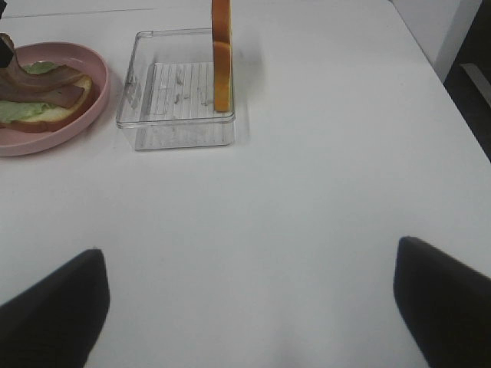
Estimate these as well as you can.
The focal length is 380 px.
The pink round plate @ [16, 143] lies to the gripper's left.
Straight-line range from the fingertips to the slice @ [57, 116]: 422 mm.
